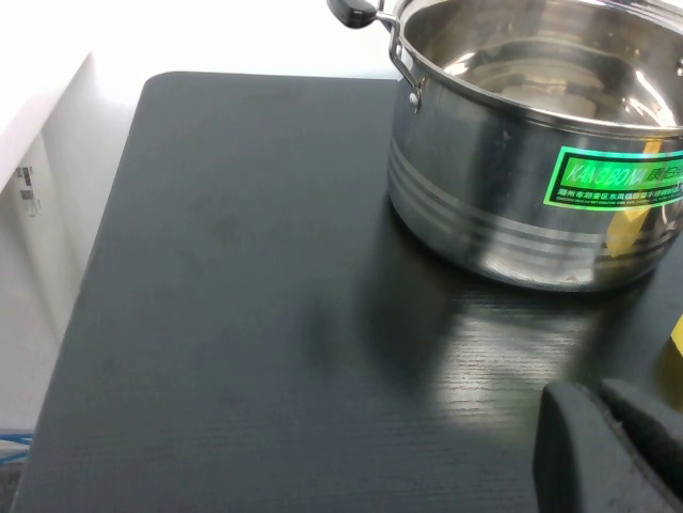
Give me the range from the camera to point (x=30, y=35).
A. 38.0 centimeters
B. 58.4 centimeters

B

Give me the range from the camera to point (x=190, y=271).
A. 23.5 centimeters
B. 38.6 centimeters

B

Give me the range from the camera to point (x=476, y=167).
A. 35.8 centimeters
B. 71.0 centimeters

A

Give me the range from the camera to point (x=620, y=183).
A. 50.3 centimeters
B. 109.6 centimeters
C. 74.2 centimeters
D. 34.0 centimeters

D

